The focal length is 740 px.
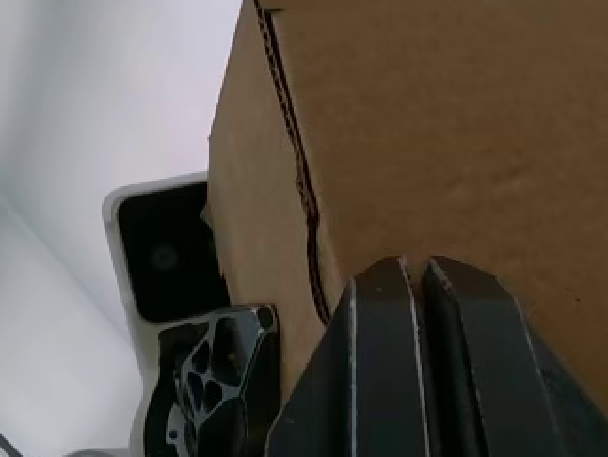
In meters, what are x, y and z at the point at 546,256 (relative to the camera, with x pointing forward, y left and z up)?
(0.111, -0.037, -0.004)

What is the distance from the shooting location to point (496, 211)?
4.37 inches

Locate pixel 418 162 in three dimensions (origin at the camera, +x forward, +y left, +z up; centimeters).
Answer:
(11.1, -1.7, 1.0)

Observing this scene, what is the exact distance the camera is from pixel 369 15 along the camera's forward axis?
116 millimetres

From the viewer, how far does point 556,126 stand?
117 mm

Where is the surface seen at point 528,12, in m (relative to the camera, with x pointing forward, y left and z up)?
(0.121, -0.038, 0.037)

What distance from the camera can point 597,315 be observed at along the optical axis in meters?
0.108

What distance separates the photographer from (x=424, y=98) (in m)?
0.113

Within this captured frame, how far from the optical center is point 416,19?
117mm

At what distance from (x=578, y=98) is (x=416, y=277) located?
1.72 inches

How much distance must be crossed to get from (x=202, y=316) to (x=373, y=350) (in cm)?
16.4

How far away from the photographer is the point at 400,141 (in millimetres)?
111

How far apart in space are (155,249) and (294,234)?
0.123 meters

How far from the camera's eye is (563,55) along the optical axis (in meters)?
0.121

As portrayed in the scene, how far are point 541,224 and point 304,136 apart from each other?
0.039m

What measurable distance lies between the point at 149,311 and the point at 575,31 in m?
0.154

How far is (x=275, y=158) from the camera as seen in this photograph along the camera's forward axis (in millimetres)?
122
